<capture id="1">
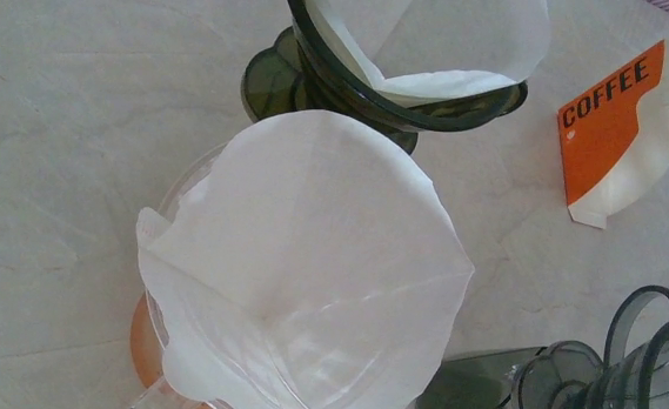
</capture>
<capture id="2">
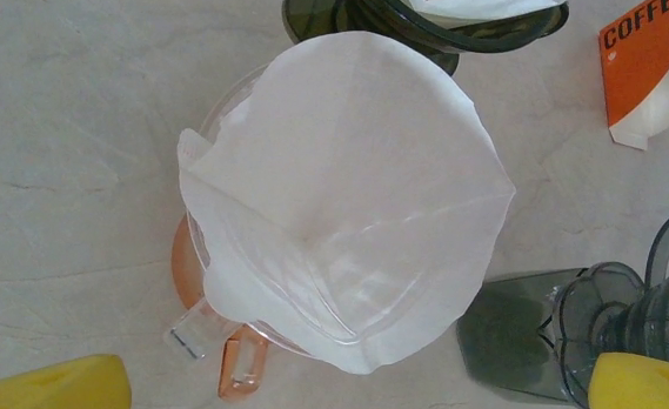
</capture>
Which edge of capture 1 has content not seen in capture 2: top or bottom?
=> top
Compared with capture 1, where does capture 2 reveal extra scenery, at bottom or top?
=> bottom
